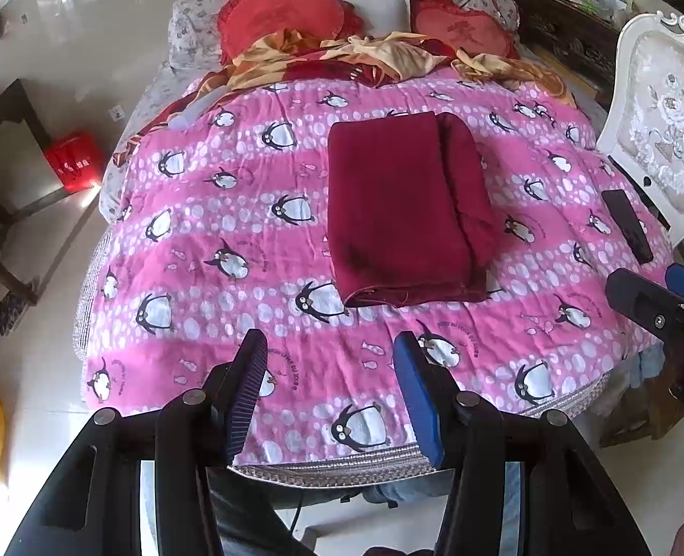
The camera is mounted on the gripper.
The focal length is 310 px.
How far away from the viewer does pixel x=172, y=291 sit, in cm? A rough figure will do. 32 centimetres.
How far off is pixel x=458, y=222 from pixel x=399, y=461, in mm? 267 millimetres.
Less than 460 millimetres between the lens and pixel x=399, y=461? Yes.
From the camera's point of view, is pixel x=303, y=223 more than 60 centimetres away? No.
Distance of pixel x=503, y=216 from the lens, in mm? 390 millimetres.
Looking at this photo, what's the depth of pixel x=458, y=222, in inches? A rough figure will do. 14 inches.
